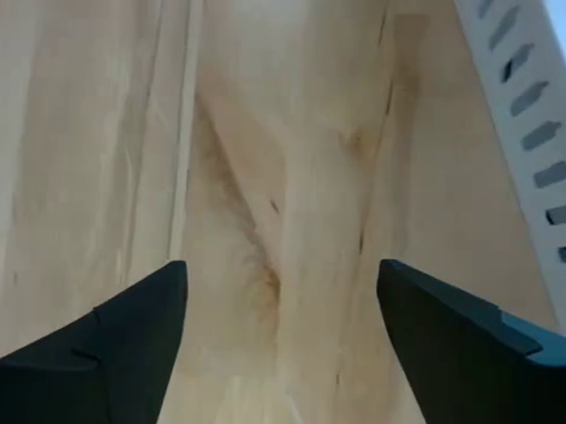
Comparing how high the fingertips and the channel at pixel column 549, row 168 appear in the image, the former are lower.
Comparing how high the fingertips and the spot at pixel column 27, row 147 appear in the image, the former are lower.
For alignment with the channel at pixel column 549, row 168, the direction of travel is right.
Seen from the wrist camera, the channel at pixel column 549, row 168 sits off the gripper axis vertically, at 2cm up.
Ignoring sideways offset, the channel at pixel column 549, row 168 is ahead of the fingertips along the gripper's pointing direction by 4cm.
